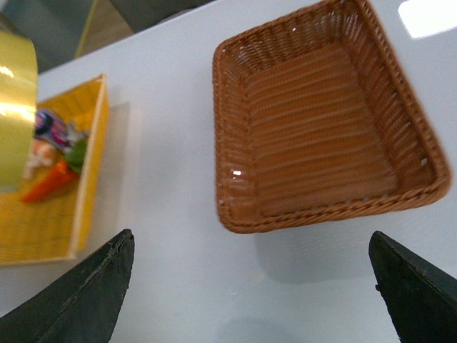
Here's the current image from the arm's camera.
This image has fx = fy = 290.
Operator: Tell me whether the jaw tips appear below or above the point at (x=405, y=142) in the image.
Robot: Below.
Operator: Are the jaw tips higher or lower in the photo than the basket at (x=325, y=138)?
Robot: Lower.
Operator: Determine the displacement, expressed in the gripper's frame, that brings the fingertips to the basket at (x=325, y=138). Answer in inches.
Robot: Right 5.1 inches; down 3.5 inches; forward 11.8 inches.
